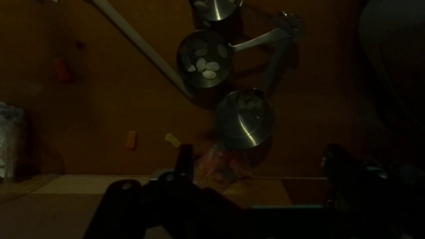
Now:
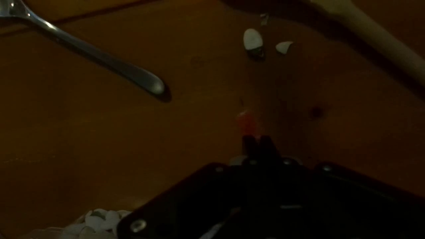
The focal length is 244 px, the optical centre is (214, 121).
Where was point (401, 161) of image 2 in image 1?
[130, 86]
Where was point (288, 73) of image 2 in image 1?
[63, 17]
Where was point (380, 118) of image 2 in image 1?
[117, 58]
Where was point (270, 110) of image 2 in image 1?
[52, 38]
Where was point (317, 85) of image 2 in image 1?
[81, 29]
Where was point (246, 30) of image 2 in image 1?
out of view
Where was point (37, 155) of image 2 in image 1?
out of view
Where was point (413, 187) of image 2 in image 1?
[138, 103]
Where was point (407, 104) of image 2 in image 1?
[132, 53]
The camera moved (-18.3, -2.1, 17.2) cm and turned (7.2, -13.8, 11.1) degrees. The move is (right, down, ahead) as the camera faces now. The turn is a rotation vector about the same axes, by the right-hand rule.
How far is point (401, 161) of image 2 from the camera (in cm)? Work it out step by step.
Match in image 1: (130, 86)
Lens distortion: small
Corrected for the turn = (130, 86) rotated by (-7.2, 13.8, -11.1) degrees = (190, 128)
Shift in x = 190 - 401 = -211 px
Pixels from centre = 190 - 214 = -24 px
Depth = (focal length * move right - pixels from centre * move ahead) / shift = (244 * (-18.3) - (-24) * 17.2) / (-211) = (-4465.2 - (-412.8)) / (-211) = -4052.4 / (-211) = 19.2 cm
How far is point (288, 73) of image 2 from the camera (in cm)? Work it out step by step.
Match in image 1: (63, 17)
Lens distortion: small
Corrected for the turn = (63, 17) rotated by (-7.2, 13.8, -11.1) degrees = (127, 82)
Shift in x = 127 - 288 = -161 px
Pixels from centre = 127 - 214 = -87 px
Depth = (focal length * move right - pixels from centre * move ahead) / shift = (244 * (-18.3) - (-87) * 17.2) / (-161) = (-4465.2 - (-1496.4)) / (-161) = -2968.8 / (-161) = 18.4 cm
